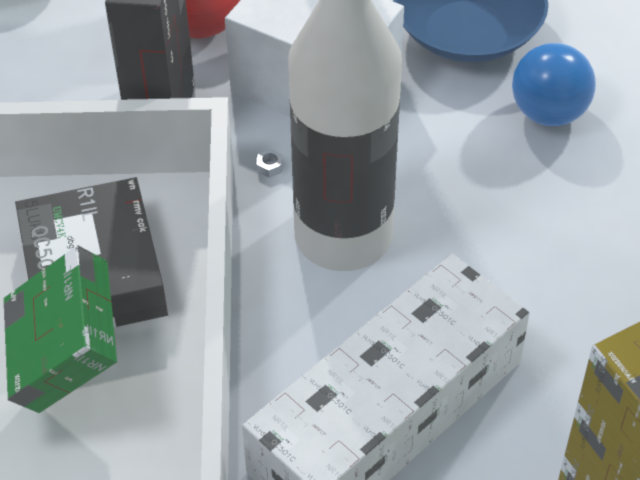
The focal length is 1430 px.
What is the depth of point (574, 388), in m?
1.012
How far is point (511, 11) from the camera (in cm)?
123.9
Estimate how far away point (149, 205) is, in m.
1.115
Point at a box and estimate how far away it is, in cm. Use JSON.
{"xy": [391, 382], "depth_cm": 94.0}
